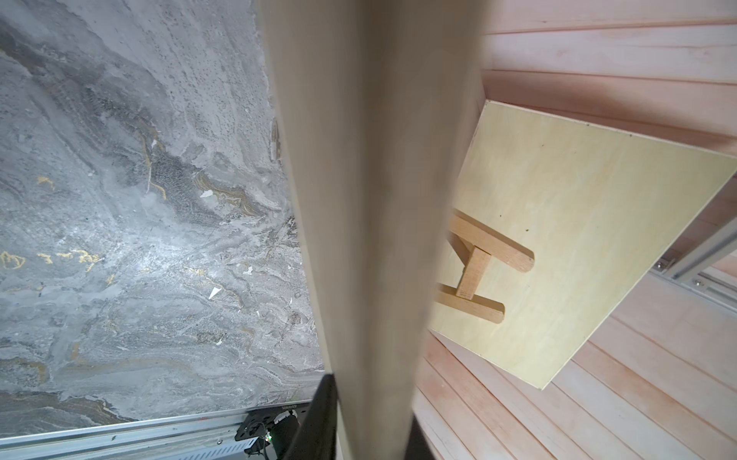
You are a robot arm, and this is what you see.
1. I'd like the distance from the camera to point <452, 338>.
57.6 cm.
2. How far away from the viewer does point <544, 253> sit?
41.9 cm.
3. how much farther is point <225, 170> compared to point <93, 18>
9.7 cm.
